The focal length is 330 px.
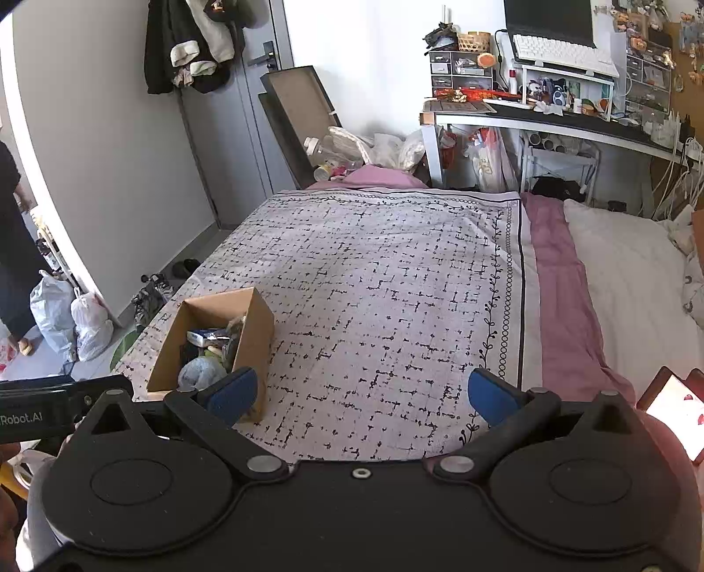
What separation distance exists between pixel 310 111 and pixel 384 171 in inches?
17.83

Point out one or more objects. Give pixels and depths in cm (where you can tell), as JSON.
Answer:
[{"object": "phone", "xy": [678, 414]}, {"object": "cluttered desk", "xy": [549, 118], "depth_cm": 70.7}, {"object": "white pillow", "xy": [629, 281], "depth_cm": 50.7}]

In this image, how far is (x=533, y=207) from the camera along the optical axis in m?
0.719

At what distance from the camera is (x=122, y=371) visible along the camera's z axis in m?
0.502

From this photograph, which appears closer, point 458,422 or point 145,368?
point 458,422

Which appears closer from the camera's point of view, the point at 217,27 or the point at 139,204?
the point at 217,27

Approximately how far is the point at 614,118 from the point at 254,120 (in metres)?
1.530

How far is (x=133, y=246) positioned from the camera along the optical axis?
52.67 inches

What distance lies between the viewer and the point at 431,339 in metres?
0.481

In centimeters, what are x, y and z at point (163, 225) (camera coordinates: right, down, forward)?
(-106.0, -34.6, 150.8)

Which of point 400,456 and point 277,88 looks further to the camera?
point 277,88

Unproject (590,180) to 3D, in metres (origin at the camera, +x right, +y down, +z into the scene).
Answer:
(0.808, -0.389, 0.910)

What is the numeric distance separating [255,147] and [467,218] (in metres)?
1.227

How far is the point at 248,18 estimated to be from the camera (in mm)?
1024

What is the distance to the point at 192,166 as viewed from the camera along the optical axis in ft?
5.325

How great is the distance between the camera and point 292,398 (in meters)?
0.435

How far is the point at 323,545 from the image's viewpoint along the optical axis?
3.7cm

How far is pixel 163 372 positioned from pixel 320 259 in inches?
15.32
